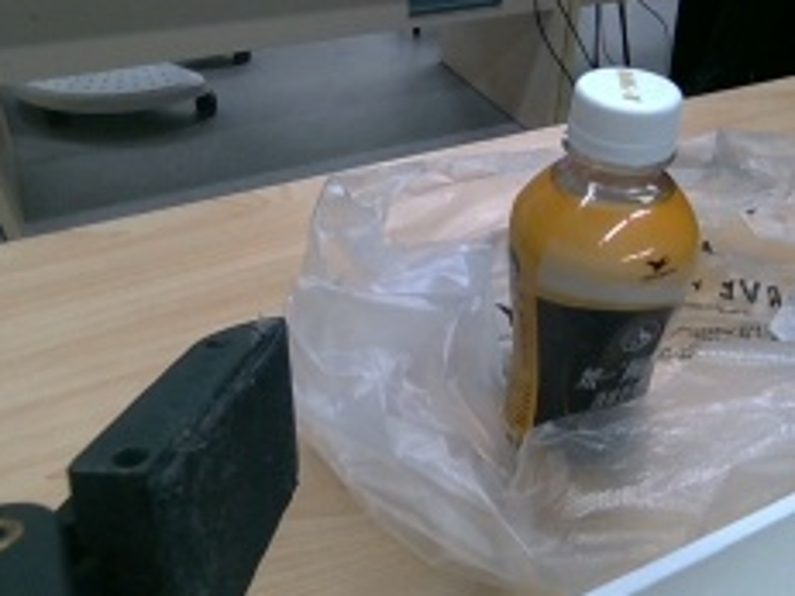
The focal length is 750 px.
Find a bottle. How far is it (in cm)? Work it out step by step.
Pixel: (603, 218)
Endpoints: (510, 255), (692, 258)
Size in pixels = √((692 - 510)² + (258 - 255)²) = 182 px
Real size ≈ 5.3 cm
Distance from the camera = focal length · real size / size in pixels = 750 · 5.3 / 182 = 21.8 cm
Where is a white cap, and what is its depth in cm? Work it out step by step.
Pixel: (621, 132)
Endpoints: (569, 118), (679, 118)
Size in pixels = 679 - 569 = 110 px
Real size ≈ 2.9 cm
Distance from the camera = focal length · real size / size in pixels = 750 · 2.9 / 110 = 19.8 cm
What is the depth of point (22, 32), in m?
1.19
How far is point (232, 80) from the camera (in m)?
2.02
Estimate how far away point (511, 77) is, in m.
1.87
